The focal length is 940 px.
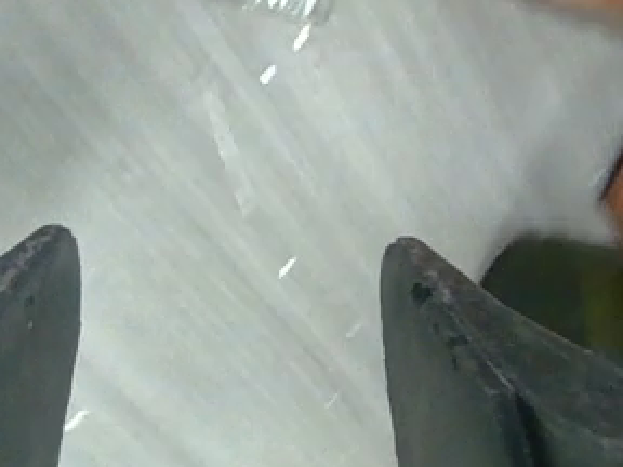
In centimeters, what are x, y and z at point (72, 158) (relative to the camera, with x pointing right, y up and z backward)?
(-5.6, 1.8, -21.5)

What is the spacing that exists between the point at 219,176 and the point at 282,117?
25mm

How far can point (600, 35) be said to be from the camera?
0.349 m

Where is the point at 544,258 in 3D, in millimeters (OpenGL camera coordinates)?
(79, -8, -329)

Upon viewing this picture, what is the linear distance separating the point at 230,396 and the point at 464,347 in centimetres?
17.3

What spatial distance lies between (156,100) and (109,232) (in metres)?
0.034

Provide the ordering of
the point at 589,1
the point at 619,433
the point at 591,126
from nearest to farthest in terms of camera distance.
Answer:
the point at 619,433 < the point at 589,1 < the point at 591,126

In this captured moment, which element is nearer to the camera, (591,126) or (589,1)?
(589,1)

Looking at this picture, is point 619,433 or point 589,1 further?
point 589,1

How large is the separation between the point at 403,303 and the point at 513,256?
21.8 cm

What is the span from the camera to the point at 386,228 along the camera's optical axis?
0.292m

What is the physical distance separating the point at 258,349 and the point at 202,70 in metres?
0.082

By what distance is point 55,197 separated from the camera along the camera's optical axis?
8.43 inches

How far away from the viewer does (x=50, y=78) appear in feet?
0.679

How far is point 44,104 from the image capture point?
207 mm

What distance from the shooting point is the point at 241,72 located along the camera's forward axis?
0.242 metres

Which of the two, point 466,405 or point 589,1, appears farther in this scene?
point 589,1

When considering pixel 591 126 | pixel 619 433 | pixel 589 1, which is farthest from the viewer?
pixel 591 126

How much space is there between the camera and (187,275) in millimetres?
245

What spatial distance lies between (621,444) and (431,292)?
0.051 metres

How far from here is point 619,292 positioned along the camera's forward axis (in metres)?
0.304

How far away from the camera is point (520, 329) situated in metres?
0.104

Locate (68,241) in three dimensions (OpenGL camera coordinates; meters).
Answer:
(-0.037, -0.001, -0.140)
